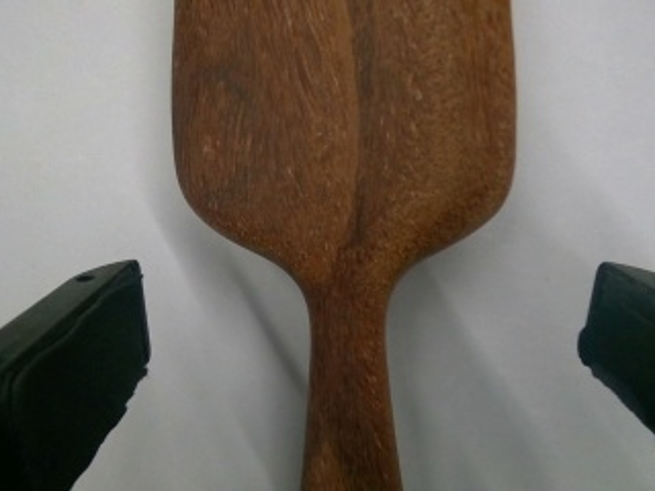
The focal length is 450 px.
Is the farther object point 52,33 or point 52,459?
point 52,33

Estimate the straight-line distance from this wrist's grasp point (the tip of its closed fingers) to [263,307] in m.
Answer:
0.034

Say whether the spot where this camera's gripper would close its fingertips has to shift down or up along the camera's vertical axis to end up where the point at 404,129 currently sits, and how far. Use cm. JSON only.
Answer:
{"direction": "up", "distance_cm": 3.2}

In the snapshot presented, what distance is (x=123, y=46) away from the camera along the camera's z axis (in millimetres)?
148

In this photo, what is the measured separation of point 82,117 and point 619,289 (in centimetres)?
15.3

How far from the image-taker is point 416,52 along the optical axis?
100 millimetres

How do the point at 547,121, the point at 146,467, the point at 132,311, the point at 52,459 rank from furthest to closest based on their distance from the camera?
1. the point at 547,121
2. the point at 146,467
3. the point at 132,311
4. the point at 52,459

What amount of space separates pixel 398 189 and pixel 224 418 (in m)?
0.079

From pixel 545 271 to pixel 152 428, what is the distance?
4.74 inches

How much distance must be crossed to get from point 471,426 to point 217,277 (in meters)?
0.083

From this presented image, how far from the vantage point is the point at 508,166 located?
0.102 meters

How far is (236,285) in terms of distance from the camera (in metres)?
0.131

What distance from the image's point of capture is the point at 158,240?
5.25 inches

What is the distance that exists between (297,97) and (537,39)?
0.315 ft

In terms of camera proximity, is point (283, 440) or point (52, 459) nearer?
point (52, 459)

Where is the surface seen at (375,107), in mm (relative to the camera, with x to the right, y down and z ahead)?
(11, -31, 99)

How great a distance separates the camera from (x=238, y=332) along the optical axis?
5.03 inches

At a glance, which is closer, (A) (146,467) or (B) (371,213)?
(B) (371,213)

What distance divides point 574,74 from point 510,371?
9.8cm

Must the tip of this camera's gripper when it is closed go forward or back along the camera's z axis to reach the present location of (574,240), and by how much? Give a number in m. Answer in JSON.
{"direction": "forward", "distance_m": 0.020}

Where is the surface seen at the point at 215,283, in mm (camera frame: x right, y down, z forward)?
(-33, 11, 131)

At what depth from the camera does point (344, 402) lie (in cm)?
9.5

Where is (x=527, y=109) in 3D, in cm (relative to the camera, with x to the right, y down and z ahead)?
(6.4, -4.3, 14.2)

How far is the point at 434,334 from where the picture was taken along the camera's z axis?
12.6cm

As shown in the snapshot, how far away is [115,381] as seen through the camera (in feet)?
0.249

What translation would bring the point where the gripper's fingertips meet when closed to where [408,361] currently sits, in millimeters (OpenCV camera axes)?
(15, 26, 12)

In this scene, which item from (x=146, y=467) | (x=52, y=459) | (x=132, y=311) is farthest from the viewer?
(x=146, y=467)
